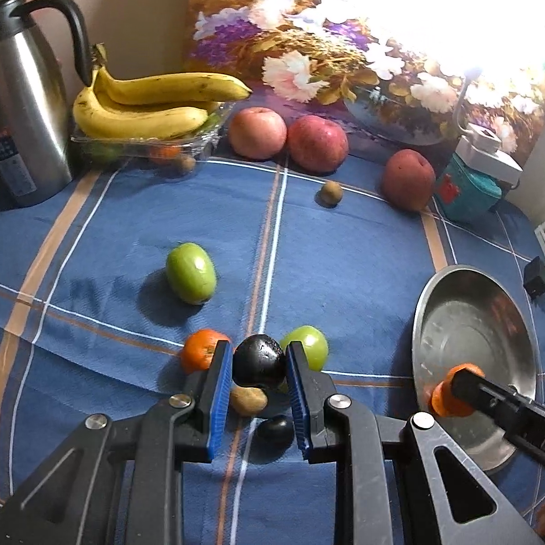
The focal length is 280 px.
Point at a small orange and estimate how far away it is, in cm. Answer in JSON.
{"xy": [199, 349], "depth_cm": 18.0}
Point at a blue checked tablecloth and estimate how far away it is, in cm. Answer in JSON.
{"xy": [93, 237], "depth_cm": 24.4}
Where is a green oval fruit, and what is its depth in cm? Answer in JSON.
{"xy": [191, 273], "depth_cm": 20.6}
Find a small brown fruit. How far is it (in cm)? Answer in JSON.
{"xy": [330, 193], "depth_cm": 29.0}
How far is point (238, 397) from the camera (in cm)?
17.8
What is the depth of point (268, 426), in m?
0.171
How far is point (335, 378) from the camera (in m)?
0.209
